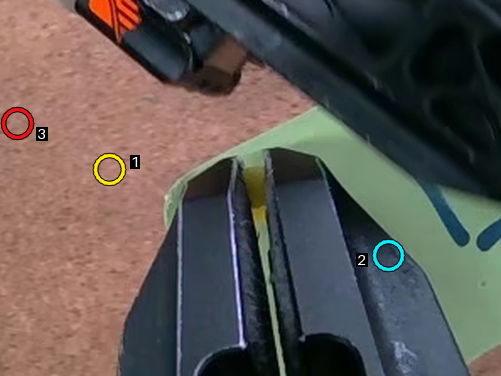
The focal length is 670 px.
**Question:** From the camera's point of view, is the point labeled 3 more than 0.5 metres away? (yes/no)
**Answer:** No.

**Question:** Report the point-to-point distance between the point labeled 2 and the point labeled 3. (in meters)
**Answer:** 0.173 metres.

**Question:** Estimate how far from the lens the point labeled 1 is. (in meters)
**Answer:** 0.210 metres.

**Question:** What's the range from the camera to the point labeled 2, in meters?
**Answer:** 0.073 metres.

